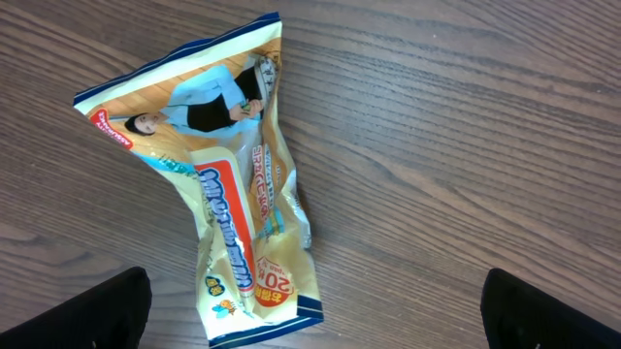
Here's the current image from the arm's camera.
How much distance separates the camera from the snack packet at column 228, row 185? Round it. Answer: Somewhere near 17cm.
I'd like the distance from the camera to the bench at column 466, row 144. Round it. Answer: That's 25cm.
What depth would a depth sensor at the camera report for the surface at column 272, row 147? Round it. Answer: Its depth is about 19cm.
